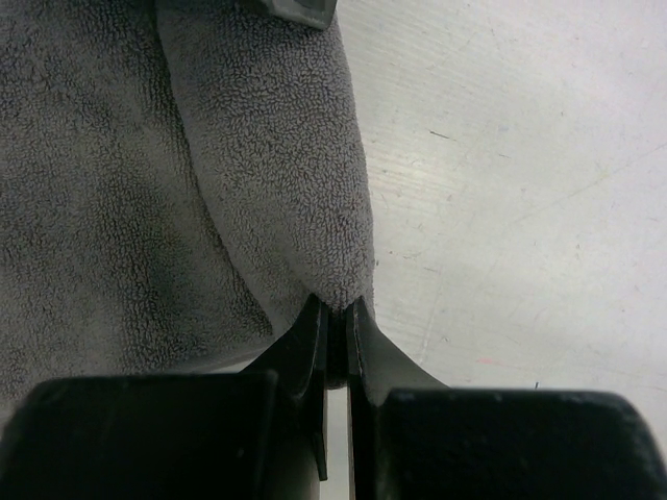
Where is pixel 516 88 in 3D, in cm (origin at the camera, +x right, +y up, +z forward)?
(8.5, 8.2, 19.8)

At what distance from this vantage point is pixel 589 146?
0.689ft

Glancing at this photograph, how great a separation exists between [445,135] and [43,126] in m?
0.162

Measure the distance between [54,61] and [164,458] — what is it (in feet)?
0.519

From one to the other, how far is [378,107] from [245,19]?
0.075 m

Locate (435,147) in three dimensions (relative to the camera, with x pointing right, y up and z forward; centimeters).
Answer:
(4.4, 5.2, 19.4)

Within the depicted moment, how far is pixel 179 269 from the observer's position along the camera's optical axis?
6.19 inches

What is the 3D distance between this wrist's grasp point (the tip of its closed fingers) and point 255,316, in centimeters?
3.7

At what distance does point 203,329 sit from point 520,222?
0.523 ft

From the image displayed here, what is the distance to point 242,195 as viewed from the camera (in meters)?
0.142

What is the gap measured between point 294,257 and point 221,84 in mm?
62

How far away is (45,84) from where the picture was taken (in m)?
0.138

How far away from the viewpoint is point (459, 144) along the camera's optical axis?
0.196 metres

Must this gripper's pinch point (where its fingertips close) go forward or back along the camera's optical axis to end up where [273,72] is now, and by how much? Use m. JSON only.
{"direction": "back", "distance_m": 0.018}

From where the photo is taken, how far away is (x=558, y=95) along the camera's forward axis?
0.203m

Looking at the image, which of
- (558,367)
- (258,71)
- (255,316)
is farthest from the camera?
(558,367)

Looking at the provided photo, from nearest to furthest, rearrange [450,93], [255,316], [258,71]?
1. [258,71]
2. [255,316]
3. [450,93]

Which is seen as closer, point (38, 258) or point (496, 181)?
point (38, 258)

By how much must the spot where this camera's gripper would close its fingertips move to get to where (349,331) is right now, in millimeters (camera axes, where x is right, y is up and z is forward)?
(3, -2, -42)

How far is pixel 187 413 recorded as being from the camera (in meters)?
0.032

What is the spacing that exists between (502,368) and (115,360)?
184 mm

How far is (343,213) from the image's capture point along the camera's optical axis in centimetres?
13.5

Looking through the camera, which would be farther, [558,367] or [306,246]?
[558,367]

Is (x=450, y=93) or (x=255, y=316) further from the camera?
(x=450, y=93)

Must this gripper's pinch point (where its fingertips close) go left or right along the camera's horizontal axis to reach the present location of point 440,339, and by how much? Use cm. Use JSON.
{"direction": "right", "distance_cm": 5.1}

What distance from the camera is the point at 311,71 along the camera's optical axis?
131 mm

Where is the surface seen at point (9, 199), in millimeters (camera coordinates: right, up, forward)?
(-115, 20, 141)
